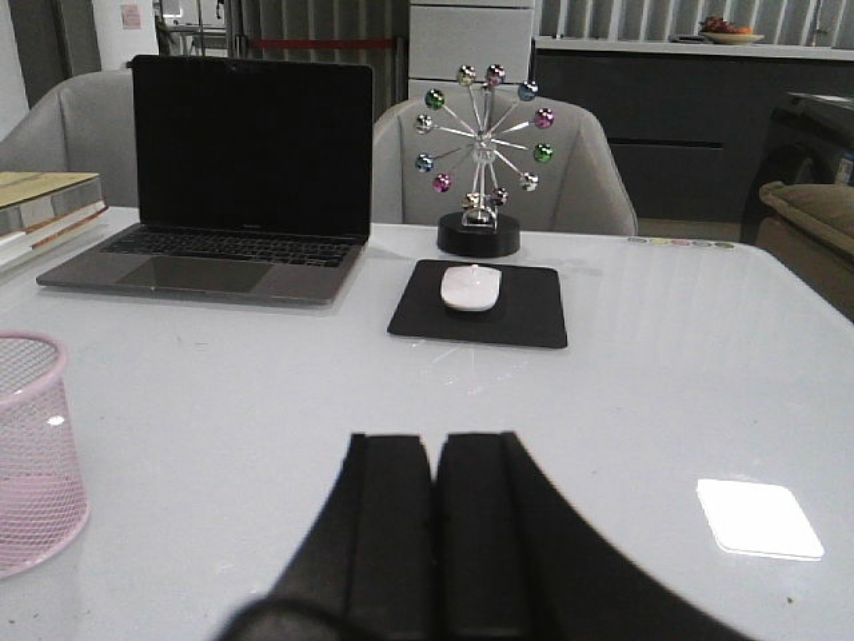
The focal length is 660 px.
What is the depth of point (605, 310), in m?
0.658
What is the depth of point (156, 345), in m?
0.563
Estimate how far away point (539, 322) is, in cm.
62.3
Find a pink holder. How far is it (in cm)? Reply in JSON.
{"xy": [43, 494], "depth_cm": 33.5}
